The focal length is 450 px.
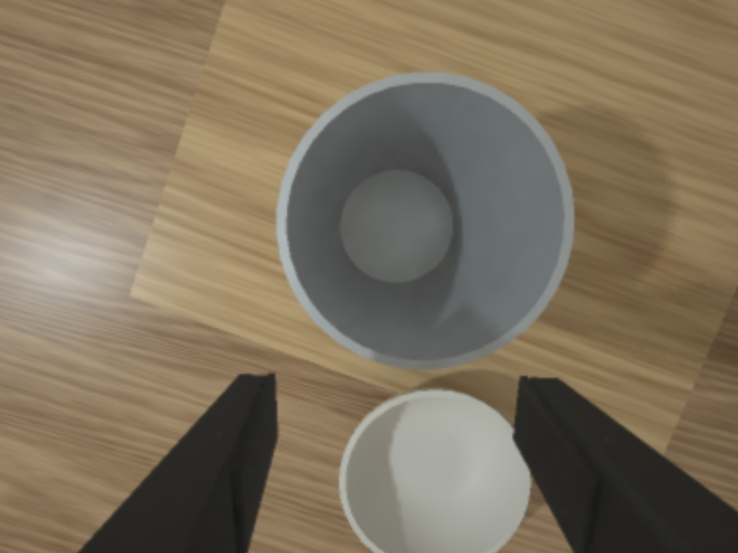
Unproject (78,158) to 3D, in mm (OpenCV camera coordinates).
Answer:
(-151, -61, 223)

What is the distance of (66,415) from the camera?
236mm

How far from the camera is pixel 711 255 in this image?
23.8cm

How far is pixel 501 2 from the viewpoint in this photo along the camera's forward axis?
222mm

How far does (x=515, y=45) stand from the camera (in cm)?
22.4

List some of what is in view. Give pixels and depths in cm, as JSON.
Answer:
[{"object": "cup", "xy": [424, 220], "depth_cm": 22.7}, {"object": "bowl", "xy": [434, 480], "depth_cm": 24.2}]

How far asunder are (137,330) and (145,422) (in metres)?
0.051

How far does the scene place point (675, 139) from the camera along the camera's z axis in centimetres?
23.2

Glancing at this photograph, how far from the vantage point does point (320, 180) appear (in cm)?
16.3

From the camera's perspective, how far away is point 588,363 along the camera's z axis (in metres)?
0.242

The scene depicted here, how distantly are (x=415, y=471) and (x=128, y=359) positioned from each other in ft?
0.536

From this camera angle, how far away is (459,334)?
155 millimetres

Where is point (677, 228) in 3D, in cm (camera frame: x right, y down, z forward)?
(15.5, -2.5, 23.6)
